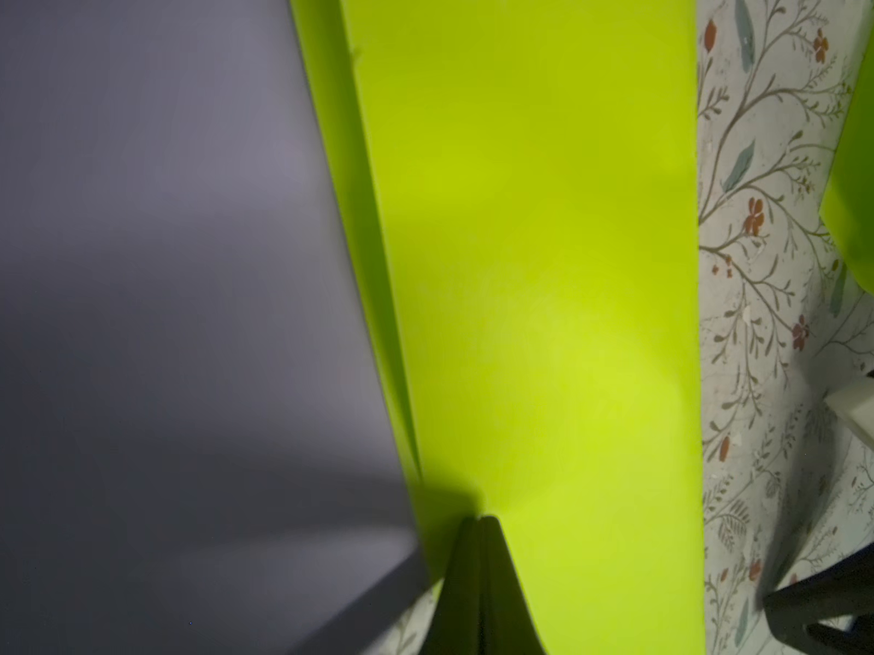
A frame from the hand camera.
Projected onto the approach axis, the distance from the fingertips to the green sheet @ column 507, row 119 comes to 3.2 cm.
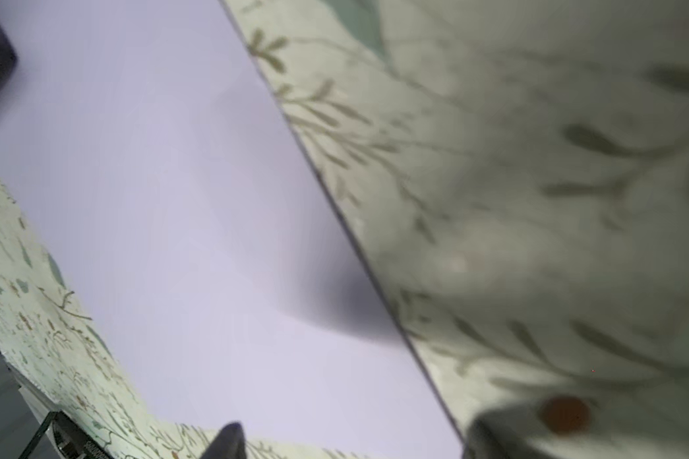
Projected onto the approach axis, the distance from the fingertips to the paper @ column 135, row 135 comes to 5.0 cm.
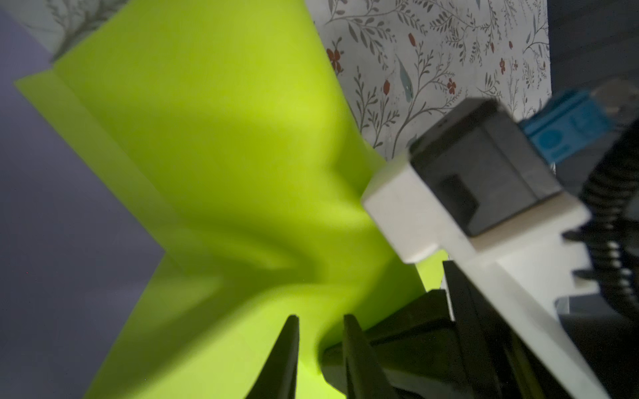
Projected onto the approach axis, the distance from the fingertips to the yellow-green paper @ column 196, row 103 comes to 2.5 cm.
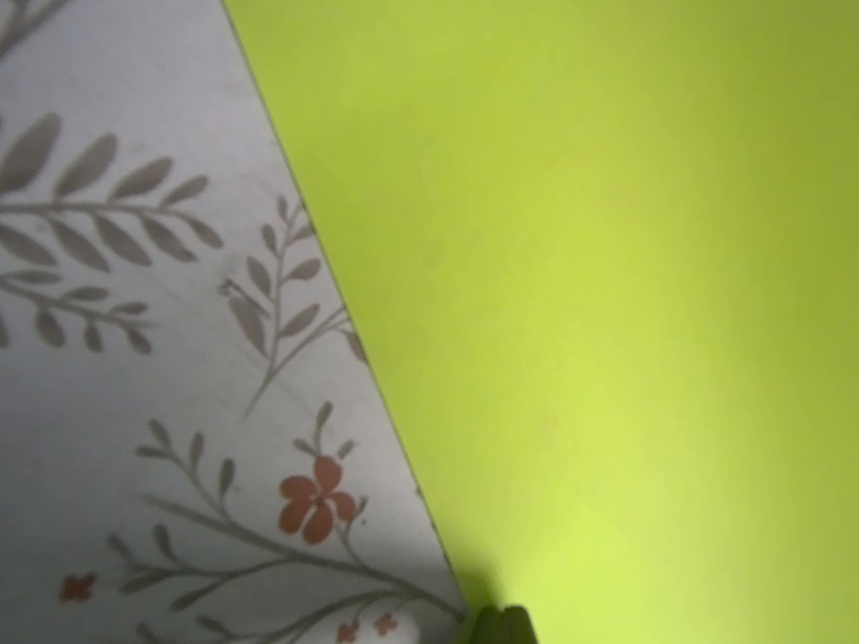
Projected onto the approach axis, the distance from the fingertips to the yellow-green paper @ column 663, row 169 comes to 5.0 cm.
